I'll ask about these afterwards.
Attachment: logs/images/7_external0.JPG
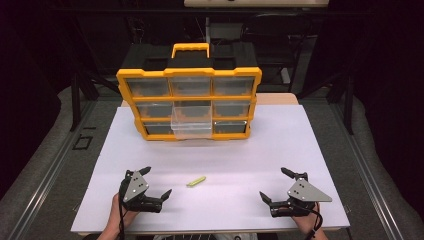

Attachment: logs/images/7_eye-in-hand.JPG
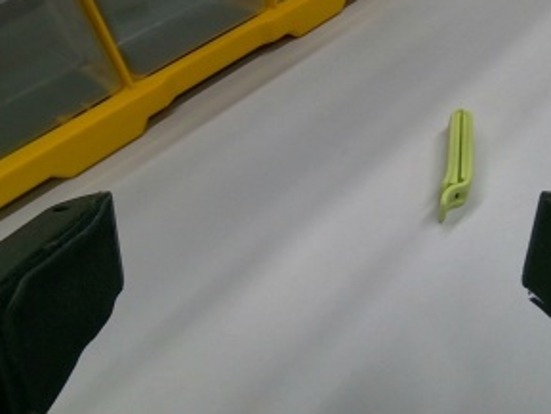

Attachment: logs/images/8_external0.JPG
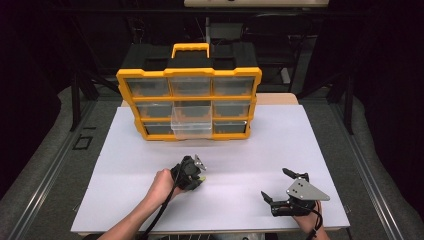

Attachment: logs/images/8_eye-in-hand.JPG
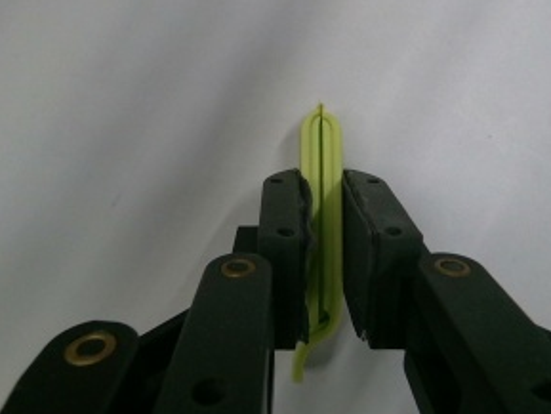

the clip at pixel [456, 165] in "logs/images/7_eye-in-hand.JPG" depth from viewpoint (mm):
178
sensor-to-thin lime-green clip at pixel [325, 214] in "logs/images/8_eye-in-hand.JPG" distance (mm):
95
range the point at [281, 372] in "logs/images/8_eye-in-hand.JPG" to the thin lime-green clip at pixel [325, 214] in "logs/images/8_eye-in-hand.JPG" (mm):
45
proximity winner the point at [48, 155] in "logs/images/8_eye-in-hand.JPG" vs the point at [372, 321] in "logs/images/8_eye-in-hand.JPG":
point at [372, 321] in "logs/images/8_eye-in-hand.JPG"
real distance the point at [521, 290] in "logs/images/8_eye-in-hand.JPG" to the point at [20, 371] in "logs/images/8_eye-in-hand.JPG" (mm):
137
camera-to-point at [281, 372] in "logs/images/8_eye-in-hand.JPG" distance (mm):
109
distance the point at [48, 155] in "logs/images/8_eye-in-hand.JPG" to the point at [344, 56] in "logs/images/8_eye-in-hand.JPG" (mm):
89
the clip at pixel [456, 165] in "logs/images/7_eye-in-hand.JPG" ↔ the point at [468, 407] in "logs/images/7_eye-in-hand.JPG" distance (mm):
99
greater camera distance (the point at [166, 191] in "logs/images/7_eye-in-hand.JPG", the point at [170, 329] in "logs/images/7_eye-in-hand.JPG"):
point at [166, 191] in "logs/images/7_eye-in-hand.JPG"
